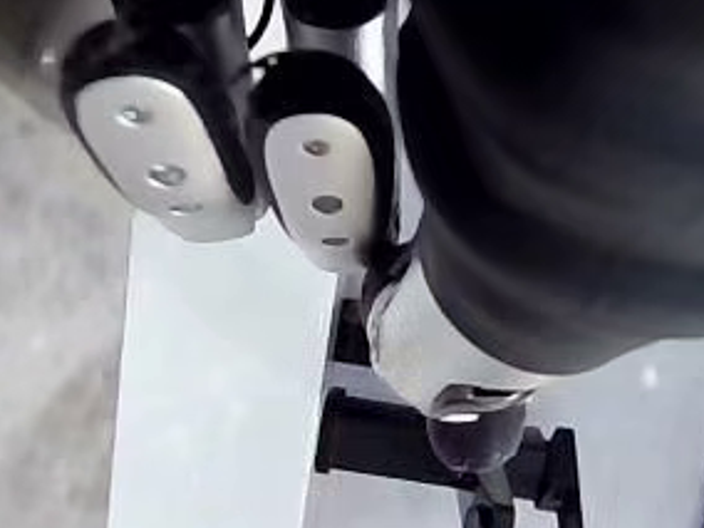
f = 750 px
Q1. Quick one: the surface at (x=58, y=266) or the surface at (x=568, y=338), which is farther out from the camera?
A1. The surface at (x=58, y=266)

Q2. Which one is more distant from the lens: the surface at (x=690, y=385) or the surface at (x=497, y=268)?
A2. The surface at (x=690, y=385)

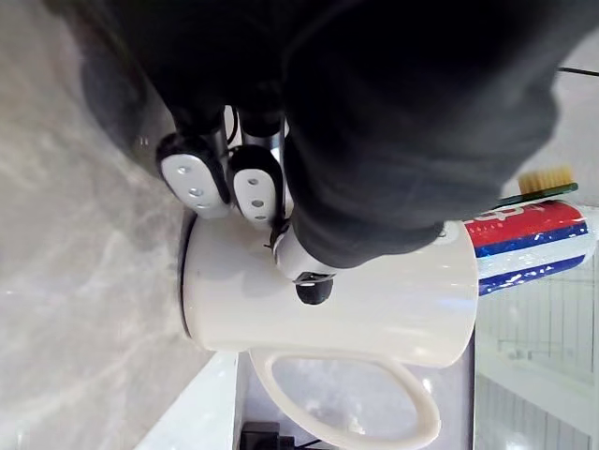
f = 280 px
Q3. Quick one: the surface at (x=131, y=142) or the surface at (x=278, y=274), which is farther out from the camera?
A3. The surface at (x=278, y=274)

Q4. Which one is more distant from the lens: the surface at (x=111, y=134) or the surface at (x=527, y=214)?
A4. The surface at (x=527, y=214)

